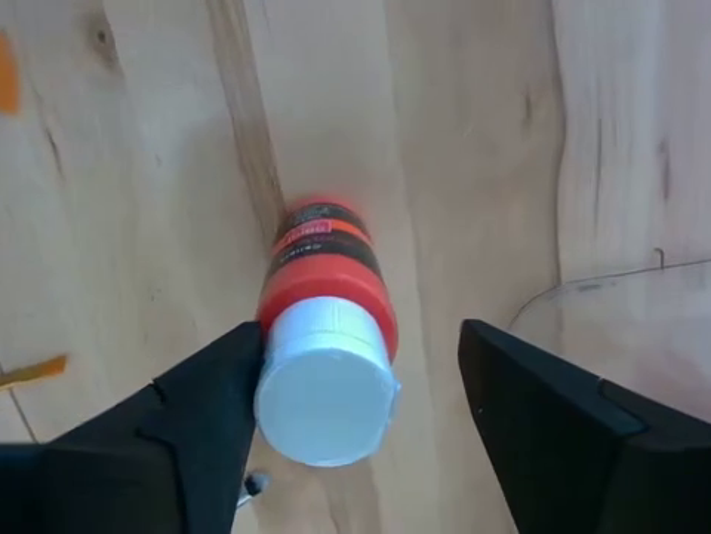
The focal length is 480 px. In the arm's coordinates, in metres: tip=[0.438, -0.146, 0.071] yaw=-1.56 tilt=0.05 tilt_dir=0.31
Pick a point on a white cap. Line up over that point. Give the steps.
White cap: at (326, 392)
Where the gripper would land: (373, 344)
Offset right in the image ≈ -0.010 m
Offset up in the image ≈ 0.003 m
Image right, in the arm's axes = (cos(yaw), sin(yaw)) = (cos(-1.56), sin(-1.56)) = (0.011, -1.000)
Image up, in the arm's axes = (-sin(yaw), cos(yaw)) = (1.000, 0.011)
Move = offset right × image right + offset up × image up = -0.010 × (0.011, -1.000) + 0.003 × (1.000, 0.011) = (0.003, 0.010) m
New position = tip + move = (0.438, -0.146) + (0.003, 0.010) = (0.441, -0.136) m
Length of the move = √(0.003² + 0.010²) = 0.010 m
Already lined up (within 0.02 m)? 0.010 < 0.02, so yes
